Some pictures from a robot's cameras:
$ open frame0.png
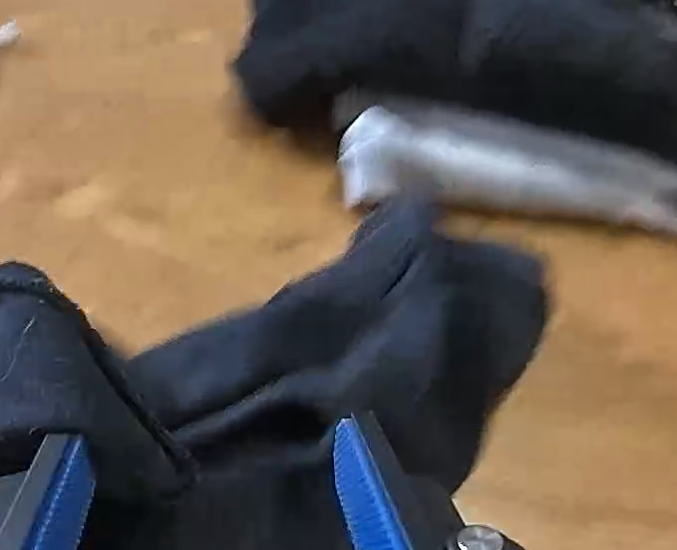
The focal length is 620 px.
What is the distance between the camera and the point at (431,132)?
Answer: 0.368 meters
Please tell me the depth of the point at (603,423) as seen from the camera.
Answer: 0.287 meters
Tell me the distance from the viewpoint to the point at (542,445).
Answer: 0.274 meters
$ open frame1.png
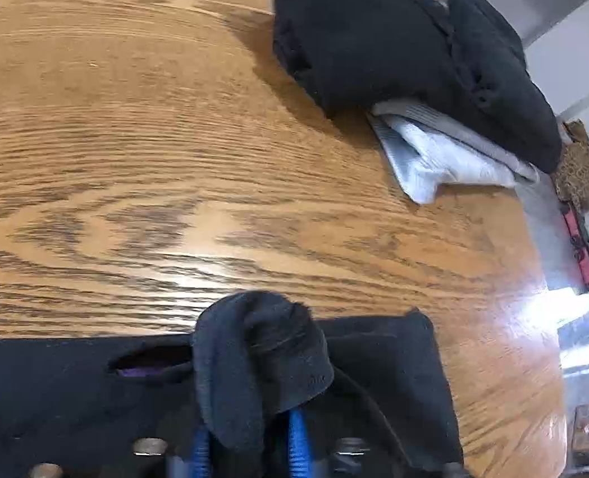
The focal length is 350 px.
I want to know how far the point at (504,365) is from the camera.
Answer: 0.268 meters
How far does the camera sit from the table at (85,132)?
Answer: 0.163 meters
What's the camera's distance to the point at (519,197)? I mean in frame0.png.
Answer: 0.376 meters
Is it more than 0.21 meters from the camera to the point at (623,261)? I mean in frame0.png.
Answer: Yes
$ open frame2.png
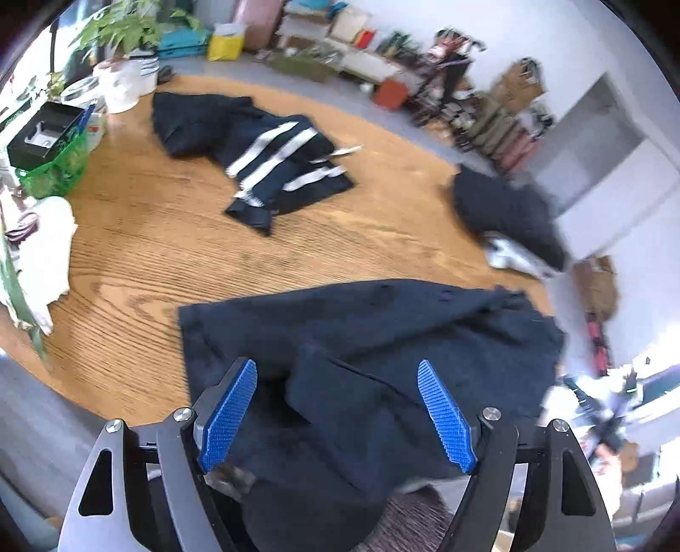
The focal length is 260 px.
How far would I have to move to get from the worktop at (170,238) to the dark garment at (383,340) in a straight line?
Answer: 0.227 meters
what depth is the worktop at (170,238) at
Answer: 0.210 meters
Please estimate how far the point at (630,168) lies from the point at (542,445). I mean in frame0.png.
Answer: 0.202 meters
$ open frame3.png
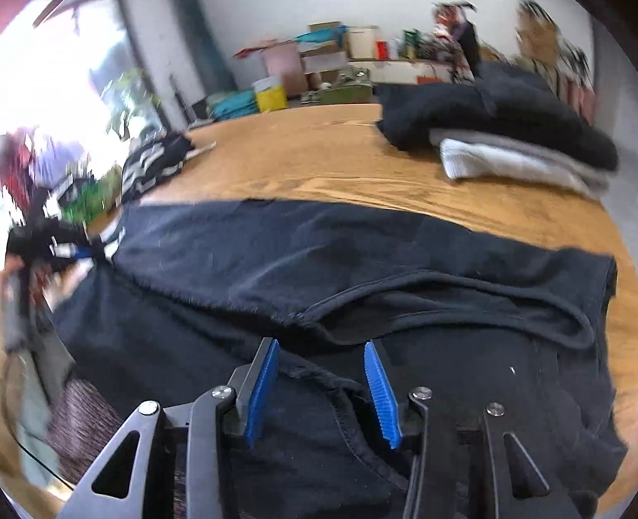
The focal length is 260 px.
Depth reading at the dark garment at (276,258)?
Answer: 0.194 meters
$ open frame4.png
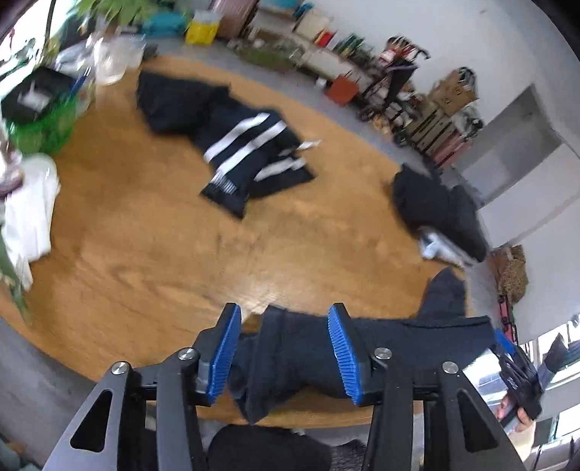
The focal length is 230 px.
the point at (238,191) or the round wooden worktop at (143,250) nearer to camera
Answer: The round wooden worktop at (143,250)
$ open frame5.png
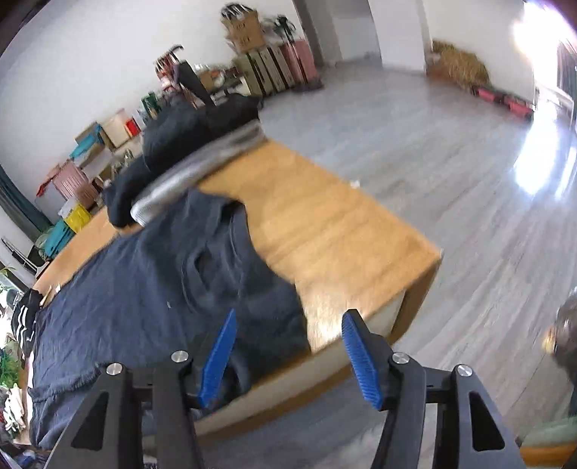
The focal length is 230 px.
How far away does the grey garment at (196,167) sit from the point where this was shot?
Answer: 0.413 meters
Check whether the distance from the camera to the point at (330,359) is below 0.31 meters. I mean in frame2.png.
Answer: Yes
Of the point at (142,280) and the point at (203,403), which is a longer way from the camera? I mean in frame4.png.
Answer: The point at (142,280)
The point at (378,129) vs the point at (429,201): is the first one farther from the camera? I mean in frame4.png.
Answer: Yes
